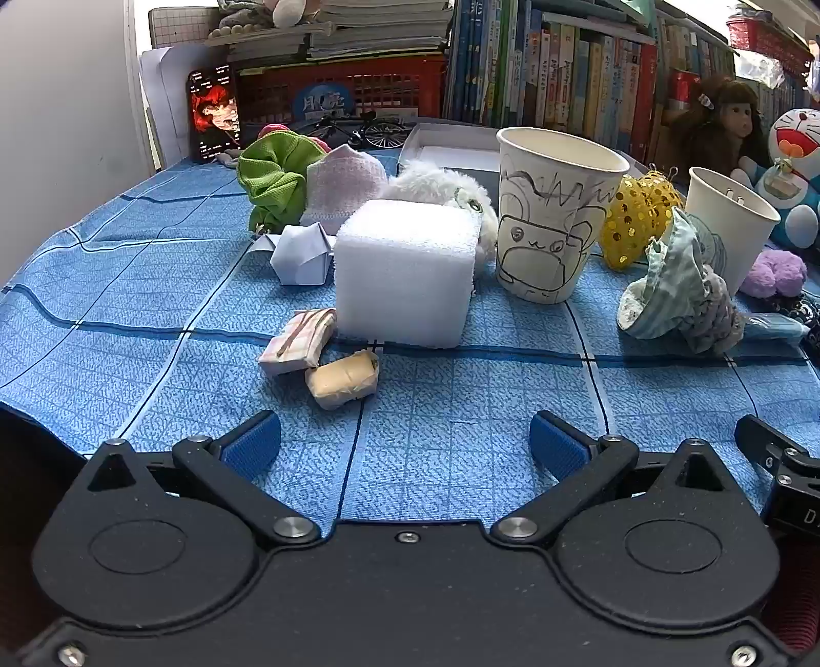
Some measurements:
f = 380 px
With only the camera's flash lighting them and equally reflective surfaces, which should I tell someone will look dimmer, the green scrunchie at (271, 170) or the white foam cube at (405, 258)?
The green scrunchie
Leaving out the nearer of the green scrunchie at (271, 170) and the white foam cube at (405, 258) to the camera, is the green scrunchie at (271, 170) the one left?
Yes
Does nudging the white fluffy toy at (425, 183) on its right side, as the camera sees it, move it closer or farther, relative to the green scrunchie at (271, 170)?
Closer
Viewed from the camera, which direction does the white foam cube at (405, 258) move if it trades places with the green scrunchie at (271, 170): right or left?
Left
